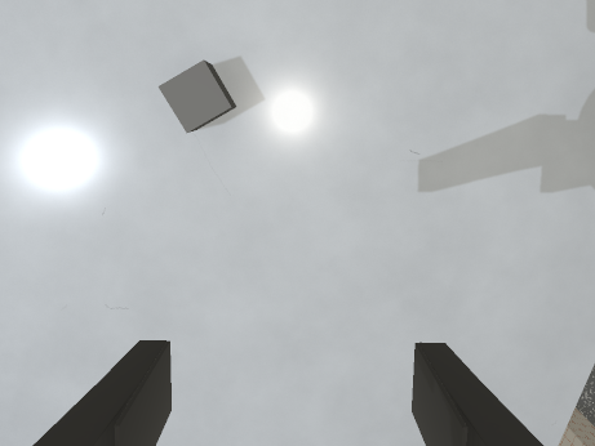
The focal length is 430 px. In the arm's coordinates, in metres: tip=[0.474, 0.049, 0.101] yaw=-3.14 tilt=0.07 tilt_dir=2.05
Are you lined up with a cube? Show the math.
Cube: pixel (198, 96)
Where the gripper would land: (286, 207)
Offset right in the picture ≈ -0.055 m
Offset up in the picture ≈ 0.077 m
Picture right, in the arm's axes = (cos(yaw), sin(yaw)) = (cos(-3.14), sin(-3.14)) = (-1.000, -0.002)
Picture up, in the arm's axes = (-sin(yaw), cos(yaw)) = (0.002, -1.000)
Move = offset right · picture right + offset up · picture up = -0.055 · (-1.000, -0.002) + 0.077 · (0.002, -1.000) = (0.055, -0.077) m
Goal = tip + move = (0.474, 0.049) + (0.055, -0.077) = (0.529, -0.028) m
Length of the move = √(0.055² + (-0.077)²) = 0.095 m
Lined up (within 0.02 m)? 0.095 ≥ 0.02, so no
